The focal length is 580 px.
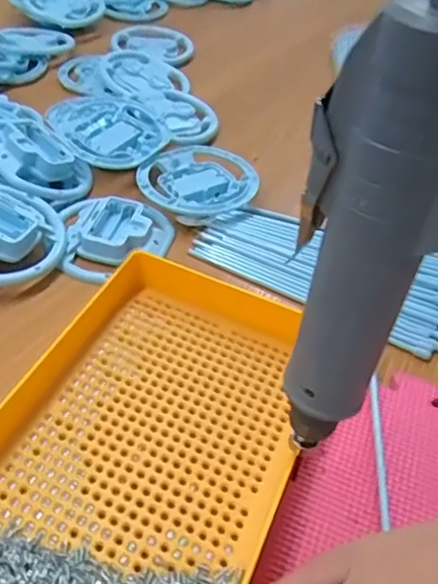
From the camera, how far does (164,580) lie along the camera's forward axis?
0.856 feet

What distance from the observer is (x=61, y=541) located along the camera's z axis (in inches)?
10.60

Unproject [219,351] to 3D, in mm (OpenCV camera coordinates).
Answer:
(0, 38, 368)

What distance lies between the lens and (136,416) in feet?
1.065

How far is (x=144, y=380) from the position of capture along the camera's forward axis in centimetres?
34.3

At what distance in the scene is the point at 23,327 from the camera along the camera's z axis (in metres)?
0.388

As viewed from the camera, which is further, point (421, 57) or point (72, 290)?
point (72, 290)

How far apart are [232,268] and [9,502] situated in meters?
0.245

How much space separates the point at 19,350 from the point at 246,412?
0.157 metres

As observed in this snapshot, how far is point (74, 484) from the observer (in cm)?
29.1

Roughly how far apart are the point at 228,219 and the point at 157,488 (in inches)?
10.13

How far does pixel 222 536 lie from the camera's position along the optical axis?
0.928 ft

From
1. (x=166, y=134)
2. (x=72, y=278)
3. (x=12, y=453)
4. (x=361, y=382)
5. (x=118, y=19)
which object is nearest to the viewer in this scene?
(x=361, y=382)

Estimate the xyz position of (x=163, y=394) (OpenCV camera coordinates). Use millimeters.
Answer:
(-34, 61, 338)

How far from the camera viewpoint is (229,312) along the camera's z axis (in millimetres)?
382

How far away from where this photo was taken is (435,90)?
0.145 meters

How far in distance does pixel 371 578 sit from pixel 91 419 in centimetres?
16.3

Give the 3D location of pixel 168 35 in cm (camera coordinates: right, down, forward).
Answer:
(-6.6, -32.9, 73.9)

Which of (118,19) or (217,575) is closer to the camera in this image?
(217,575)

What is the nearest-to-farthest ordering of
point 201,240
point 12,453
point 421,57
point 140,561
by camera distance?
point 421,57
point 140,561
point 12,453
point 201,240

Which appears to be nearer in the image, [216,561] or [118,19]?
[216,561]

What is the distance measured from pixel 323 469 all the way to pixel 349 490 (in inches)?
0.69

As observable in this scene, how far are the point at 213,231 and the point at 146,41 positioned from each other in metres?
0.367
